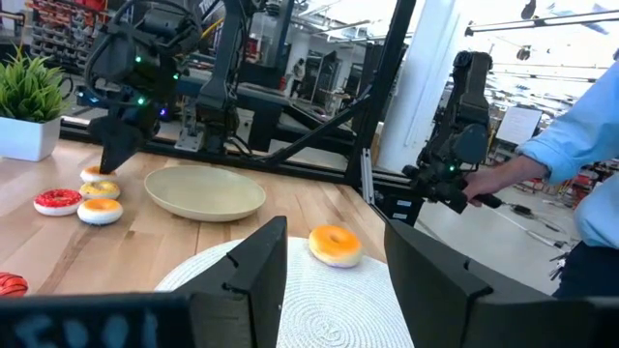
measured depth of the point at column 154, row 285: 29.1 cm.
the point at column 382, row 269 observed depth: 41.8 cm.
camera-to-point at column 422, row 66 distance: 287.4 cm.
